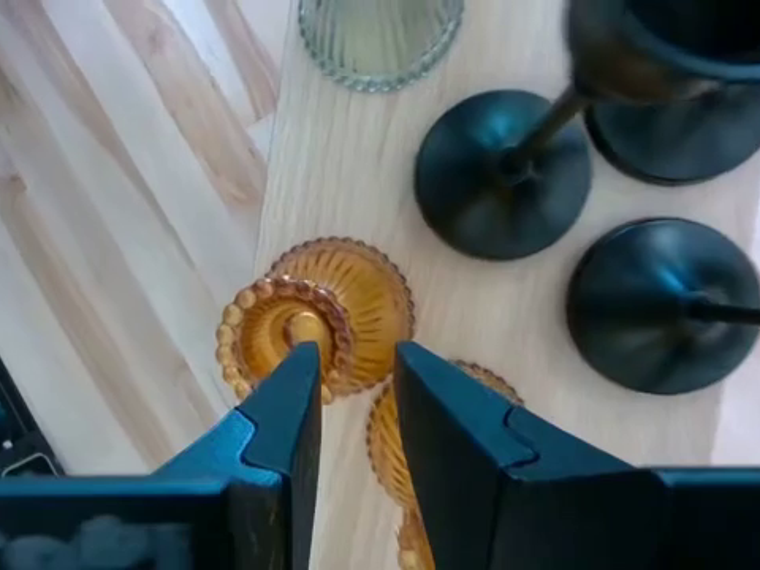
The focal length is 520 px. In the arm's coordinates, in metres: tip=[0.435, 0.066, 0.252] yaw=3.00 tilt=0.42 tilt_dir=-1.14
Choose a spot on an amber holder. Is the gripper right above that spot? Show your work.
Amber holder: at (387, 453)
Going straight down, the gripper lands at: (424, 309)
Offset right in the picture ≈ -0.008 m
Offset up in the picture ≈ -0.050 m
Picture right, in the arm's axes = (cos(yaw), sin(yaw)) = (cos(3.00), sin(3.00)) = (-0.990, 0.141)
Picture up, in the arm's axes = (-sin(yaw), cos(yaw)) = (-0.141, -0.990)
Move = offset right · picture right + offset up · picture up = -0.008 · (-0.990, 0.141) + (-0.050) · (-0.141, -0.990) = (0.015, 0.048) m
Target = tip + move = (0.435, 0.066) + (0.015, 0.048) = (0.450, 0.114) m
Length of the move = √(0.015² + 0.048²) = 0.050 m
Lined up (within 0.02 m)? 0.050 ≥ 0.02, so no
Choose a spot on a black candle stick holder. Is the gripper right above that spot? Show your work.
Black candle stick holder: at (667, 315)
Going straight down, the gripper lands at: (424, 309)
Offset right in the picture ≈ 0.091 m
Offset up in the picture ≈ 0.007 m
Picture right, in the arm's axes = (cos(yaw), sin(yaw)) = (cos(3.00), sin(3.00)) = (-0.990, 0.141)
Picture up, in the arm's axes = (-sin(yaw), cos(yaw)) = (-0.141, -0.990)
Move = offset right · picture right + offset up · picture up = 0.091 · (-0.990, 0.141) + 0.007 · (-0.141, -0.990) = (-0.091, 0.006) m
Target = tip + move = (0.435, 0.066) + (-0.091, 0.006) = (0.344, 0.072) m
Length of the move = √((-0.091)² + 0.006²) = 0.091 m
Lined up (within 0.02 m)? 0.091 ≥ 0.02, so no
